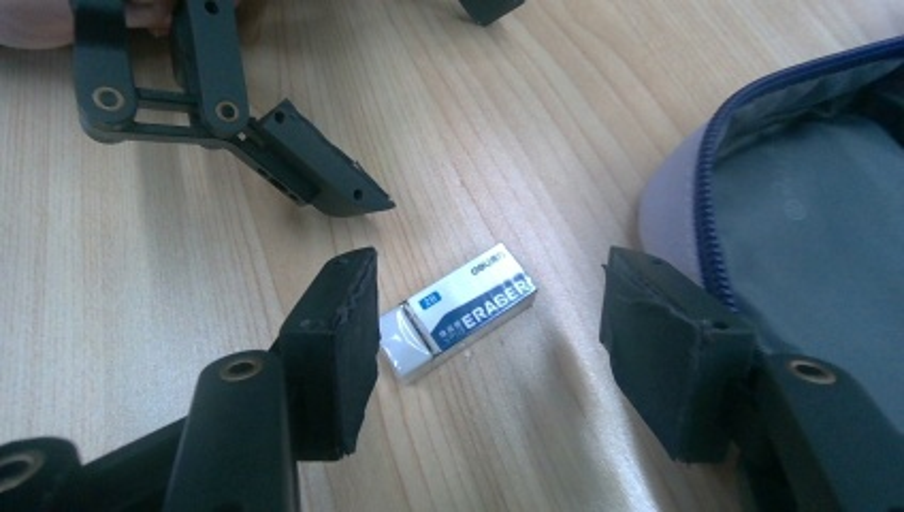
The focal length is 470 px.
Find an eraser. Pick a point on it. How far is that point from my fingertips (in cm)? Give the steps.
Where the fingertips would meet: at (487, 282), depth ≈ 11.2 cm
Eraser: at (463, 306), depth ≈ 12.2 cm
Forward = object depth - fingertip depth = 12.2 - 11.2 = 1.0 cm
Right of the fingertips ≈ -0.6 cm
Down from the fingertips ≈ 0.7 cm
Straight-line distance = √(forward² + right² + down²) = √(1.0² + (-0.6)² + 0.7²) = 1.4 cm
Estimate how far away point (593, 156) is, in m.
0.153
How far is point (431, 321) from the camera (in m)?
0.120
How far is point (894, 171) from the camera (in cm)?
13.7
